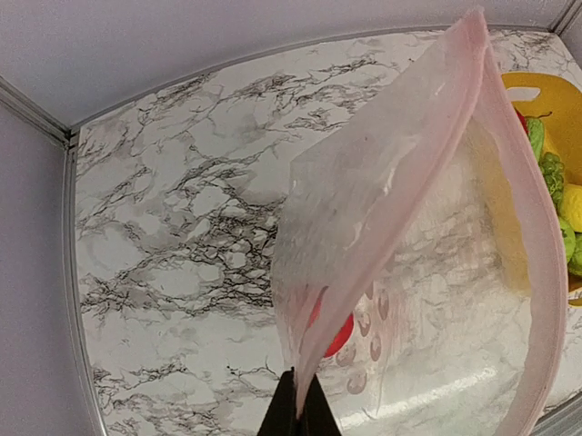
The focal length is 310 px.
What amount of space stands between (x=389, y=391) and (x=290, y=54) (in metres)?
0.547

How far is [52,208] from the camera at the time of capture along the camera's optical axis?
47.3 cm

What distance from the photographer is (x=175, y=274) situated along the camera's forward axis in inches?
16.07

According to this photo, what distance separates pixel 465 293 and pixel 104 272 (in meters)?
0.537

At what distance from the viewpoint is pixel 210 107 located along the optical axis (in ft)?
1.535

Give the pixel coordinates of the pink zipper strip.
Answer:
[414,154]

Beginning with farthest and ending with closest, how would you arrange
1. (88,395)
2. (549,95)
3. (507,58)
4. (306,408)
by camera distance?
(507,58) > (88,395) > (549,95) > (306,408)

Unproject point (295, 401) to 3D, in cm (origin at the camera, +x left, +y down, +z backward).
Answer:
(0.0, 4.8, -7.4)

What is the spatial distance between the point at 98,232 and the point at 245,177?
10.56 inches

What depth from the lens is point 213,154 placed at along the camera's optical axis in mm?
446

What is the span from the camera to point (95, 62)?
402mm

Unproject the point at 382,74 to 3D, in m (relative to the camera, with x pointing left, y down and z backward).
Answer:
(-0.142, -0.248, -0.454)

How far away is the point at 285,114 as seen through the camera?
450mm

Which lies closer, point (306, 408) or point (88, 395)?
point (306, 408)

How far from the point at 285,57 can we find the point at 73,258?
50.9 cm

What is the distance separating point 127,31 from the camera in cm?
37.1

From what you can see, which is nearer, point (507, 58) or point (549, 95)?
point (549, 95)

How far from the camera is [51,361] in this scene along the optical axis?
0.365 m
